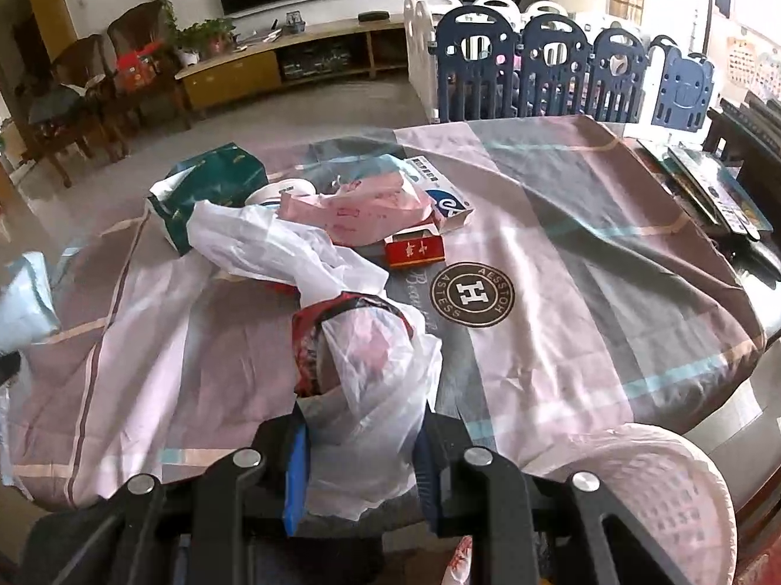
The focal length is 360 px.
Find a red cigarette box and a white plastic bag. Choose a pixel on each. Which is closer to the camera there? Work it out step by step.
Red cigarette box: pixel (416, 253), depth ≈ 35.6 cm
White plastic bag: pixel (369, 376), depth ≈ 10.1 cm
Depths: 10.1 < 35.6
Closer to the camera: white plastic bag
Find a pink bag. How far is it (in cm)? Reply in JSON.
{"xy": [362, 210], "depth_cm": 31.8}
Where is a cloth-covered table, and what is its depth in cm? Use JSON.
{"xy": [574, 245], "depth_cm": 36.1}
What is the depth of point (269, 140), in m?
1.694
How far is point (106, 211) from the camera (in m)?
0.545
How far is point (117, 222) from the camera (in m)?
0.517
